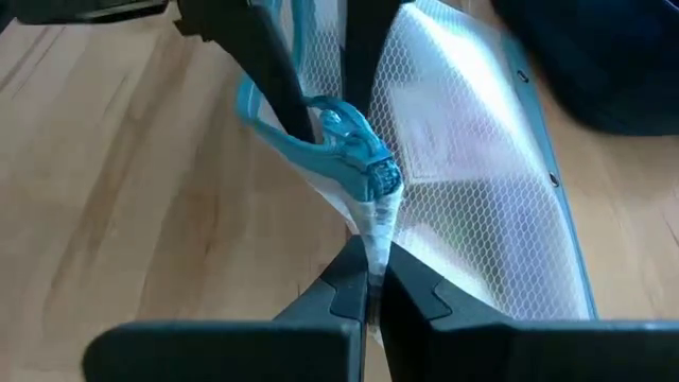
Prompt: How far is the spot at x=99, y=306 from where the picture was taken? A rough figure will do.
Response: 0.17 metres.

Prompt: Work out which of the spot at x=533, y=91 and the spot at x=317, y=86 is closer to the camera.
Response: The spot at x=317, y=86.

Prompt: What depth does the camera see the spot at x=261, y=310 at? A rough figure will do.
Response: 0.18 metres.

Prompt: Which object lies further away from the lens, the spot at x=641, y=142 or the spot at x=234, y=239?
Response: The spot at x=641, y=142.

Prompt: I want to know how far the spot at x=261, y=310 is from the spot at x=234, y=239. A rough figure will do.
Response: 0.04 metres.

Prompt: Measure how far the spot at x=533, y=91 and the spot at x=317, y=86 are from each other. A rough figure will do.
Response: 0.23 metres.

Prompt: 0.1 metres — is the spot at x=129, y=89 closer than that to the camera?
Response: Nope.

